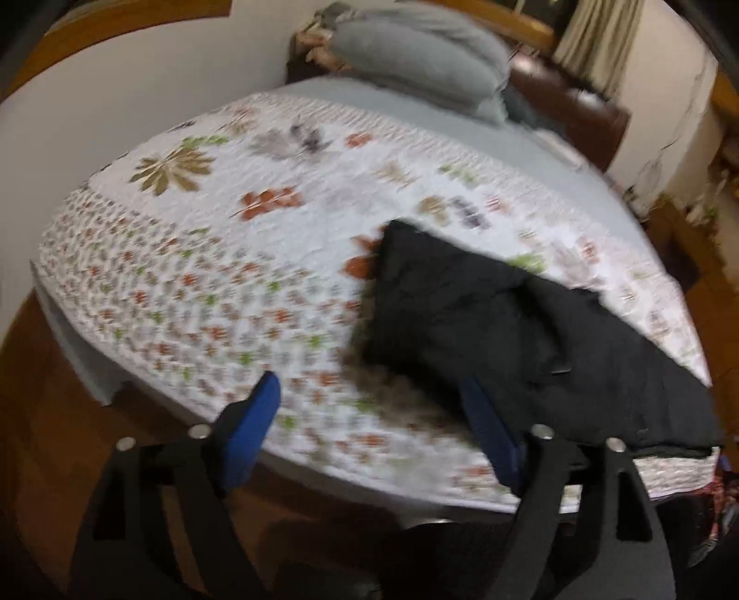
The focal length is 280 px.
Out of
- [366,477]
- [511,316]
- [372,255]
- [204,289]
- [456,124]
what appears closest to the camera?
[366,477]

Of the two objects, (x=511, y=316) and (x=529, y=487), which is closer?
(x=529, y=487)

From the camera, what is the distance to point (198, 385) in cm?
19.8

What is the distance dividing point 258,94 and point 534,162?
977mm

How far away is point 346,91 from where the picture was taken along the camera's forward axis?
792 mm

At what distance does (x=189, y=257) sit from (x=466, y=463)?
1.043ft

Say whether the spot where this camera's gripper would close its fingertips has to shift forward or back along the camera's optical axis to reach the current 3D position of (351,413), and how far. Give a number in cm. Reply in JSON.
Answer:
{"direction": "forward", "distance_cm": 8.2}

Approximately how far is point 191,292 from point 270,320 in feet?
0.270

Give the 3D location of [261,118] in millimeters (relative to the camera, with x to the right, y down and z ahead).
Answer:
(-232, -389, 475)

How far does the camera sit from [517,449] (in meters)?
0.067

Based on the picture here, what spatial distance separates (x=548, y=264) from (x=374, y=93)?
867 millimetres

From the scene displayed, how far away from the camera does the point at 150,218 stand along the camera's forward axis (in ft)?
0.808

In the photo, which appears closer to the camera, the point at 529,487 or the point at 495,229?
the point at 529,487

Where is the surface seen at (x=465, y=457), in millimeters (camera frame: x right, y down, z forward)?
(81, 133, 210)

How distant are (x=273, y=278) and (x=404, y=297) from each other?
0.118 m

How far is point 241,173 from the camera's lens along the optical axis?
0.336 m

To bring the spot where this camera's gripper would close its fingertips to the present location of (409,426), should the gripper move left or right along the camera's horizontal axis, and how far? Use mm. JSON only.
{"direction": "right", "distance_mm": 31}

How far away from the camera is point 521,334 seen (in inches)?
9.52

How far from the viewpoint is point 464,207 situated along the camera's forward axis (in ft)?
1.531

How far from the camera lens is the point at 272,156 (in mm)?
388

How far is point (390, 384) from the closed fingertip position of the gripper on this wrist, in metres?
0.105

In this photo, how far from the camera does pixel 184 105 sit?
812 millimetres

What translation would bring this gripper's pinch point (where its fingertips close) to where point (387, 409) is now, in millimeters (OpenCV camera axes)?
(13, 51, 90)

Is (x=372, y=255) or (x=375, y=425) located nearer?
(x=375, y=425)

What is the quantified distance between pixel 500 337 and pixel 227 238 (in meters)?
0.281

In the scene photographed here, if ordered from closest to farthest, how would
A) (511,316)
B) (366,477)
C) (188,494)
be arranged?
(188,494) < (366,477) < (511,316)

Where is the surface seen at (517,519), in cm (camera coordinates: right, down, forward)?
(3.2, 4.8, 4.3)
